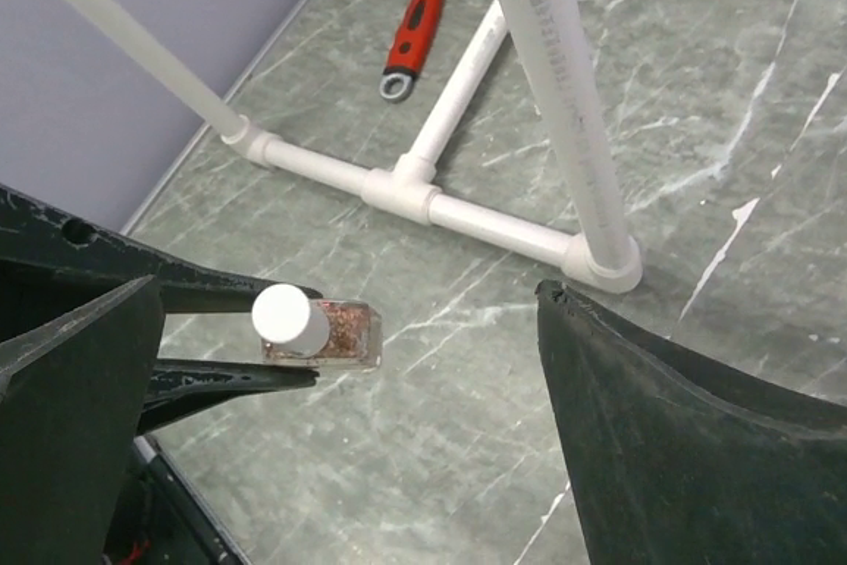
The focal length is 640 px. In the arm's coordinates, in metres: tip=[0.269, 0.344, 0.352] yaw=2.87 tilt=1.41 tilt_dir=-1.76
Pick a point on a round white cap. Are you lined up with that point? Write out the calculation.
Round white cap: at (289, 319)
Where the gripper would land, going straight down: (595, 469)
Error right in the image: about -0.026 m
Error up in the image: about 0.002 m
Image right, in the arm's axes = (cos(yaw), sin(yaw)) = (cos(2.87), sin(2.87)) = (-0.963, 0.268)
Image up, in the arm's axes = (-sin(yaw), cos(yaw)) = (-0.268, -0.963)
Move = error right * image right + error up * image up = -0.026 * (-0.963, 0.268) + 0.002 * (-0.268, -0.963) = (0.025, -0.009) m
Goal = tip + move = (0.269, 0.344) + (0.025, -0.009) = (0.294, 0.335) m
Length of the move = sqrt(0.025^2 + (-0.009)^2) = 0.027 m
Lined up (within 0.02 m)? 0.027 >= 0.02, so no
